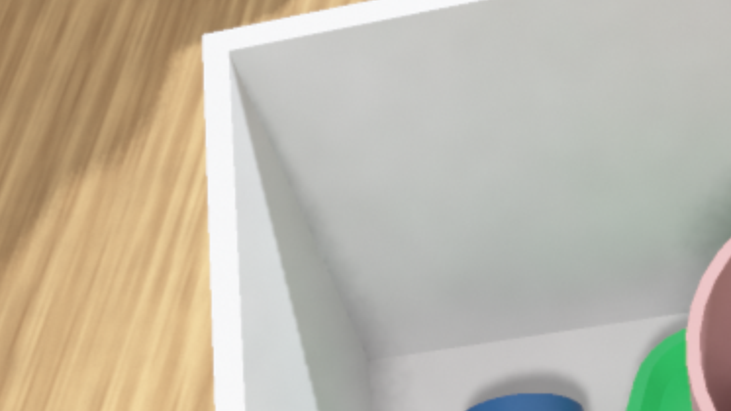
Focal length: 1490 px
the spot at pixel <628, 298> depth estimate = 59cm.
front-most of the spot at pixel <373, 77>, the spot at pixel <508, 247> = The spot at pixel <373, 77>.
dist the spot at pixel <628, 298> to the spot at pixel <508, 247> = 7cm.
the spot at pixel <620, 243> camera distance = 55cm.
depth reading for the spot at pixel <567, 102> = 47cm.
